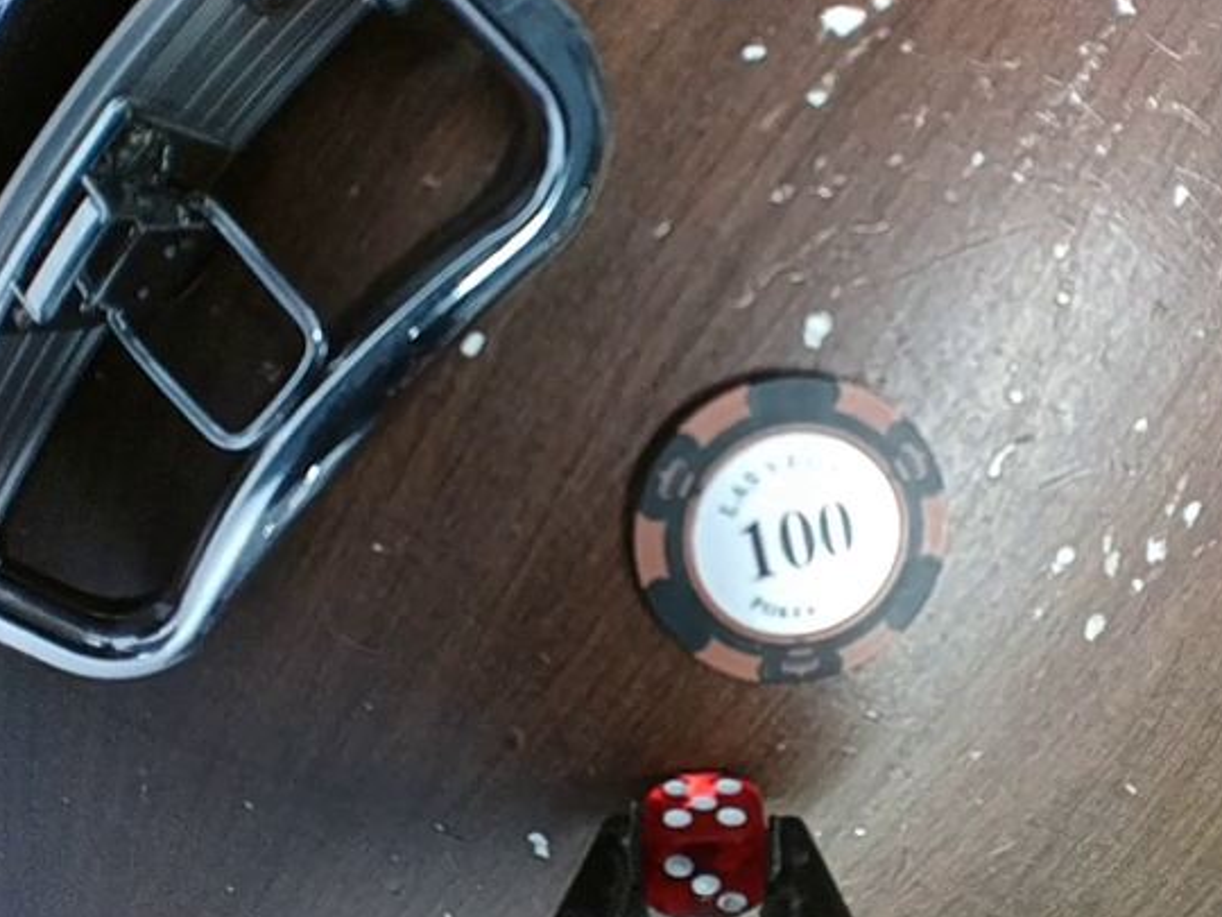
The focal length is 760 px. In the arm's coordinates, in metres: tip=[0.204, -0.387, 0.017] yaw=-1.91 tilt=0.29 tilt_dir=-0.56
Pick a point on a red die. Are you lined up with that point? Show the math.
Red die: at (704, 843)
Where the gripper would land: (704, 852)
Gap right in the picture ≈ -0.001 m
Gap up in the picture ≈ 0.005 m
Picture right, in the arm's axes = (cos(yaw), sin(yaw)) = (cos(-1.91), sin(-1.91)) = (-0.333, -0.943)
Picture up, in the arm's axes = (-sin(yaw), cos(yaw)) = (0.943, -0.333)
Move = gap right × picture right + gap up × picture up = -0.001 × (-0.333, -0.943) + 0.005 × (0.943, -0.333) = (0.005, -0.001) m
New position = tip + move = (0.204, -0.387) + (0.005, -0.001) = (0.209, -0.388) m
Length of the move = √(0.005² + (-0.001)²) = 0.005 m
Lined up (within 0.02 m)? 0.005 < 0.02, so yes
